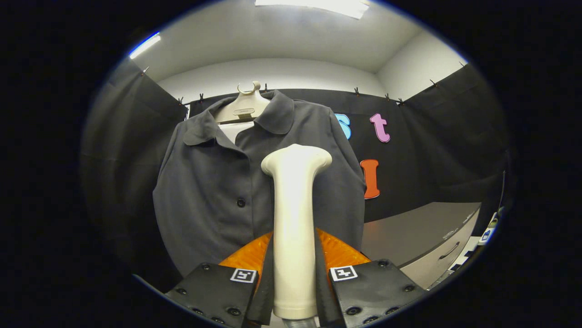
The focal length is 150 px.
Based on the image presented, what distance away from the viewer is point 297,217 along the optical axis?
0.120 meters

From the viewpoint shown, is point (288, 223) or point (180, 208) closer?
point (288, 223)

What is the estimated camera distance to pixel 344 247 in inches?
3.91

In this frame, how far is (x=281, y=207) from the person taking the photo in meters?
0.130

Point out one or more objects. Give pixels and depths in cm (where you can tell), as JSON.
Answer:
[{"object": "cream plastic garment steamer", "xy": [294, 218], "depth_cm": 11.8}, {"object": "beige hanger", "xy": [243, 107]}]

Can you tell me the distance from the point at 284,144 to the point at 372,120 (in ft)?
3.820

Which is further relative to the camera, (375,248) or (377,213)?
(377,213)

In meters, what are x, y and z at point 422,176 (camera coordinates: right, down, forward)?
(1.205, 0.066, 1.038)

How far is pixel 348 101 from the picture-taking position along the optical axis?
1.145 meters

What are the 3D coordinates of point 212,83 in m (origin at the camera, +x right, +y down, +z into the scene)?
(-1.147, -1.375, 1.478)

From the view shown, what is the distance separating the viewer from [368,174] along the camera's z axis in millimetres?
1024

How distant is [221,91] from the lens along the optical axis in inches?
57.61

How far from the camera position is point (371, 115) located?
1125 millimetres

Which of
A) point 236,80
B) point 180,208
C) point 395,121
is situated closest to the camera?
point 180,208

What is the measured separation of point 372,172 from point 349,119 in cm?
52.0

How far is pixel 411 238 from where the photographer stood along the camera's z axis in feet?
0.877

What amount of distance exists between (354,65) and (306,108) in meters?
2.743

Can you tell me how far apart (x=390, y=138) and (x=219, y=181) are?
1334mm
